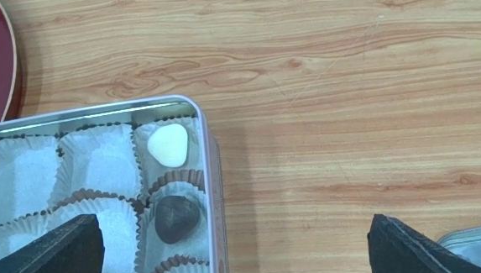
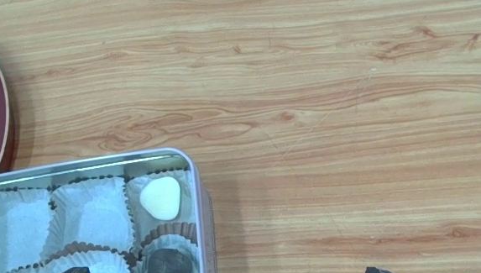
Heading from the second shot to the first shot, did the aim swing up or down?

down

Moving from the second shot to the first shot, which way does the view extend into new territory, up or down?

down

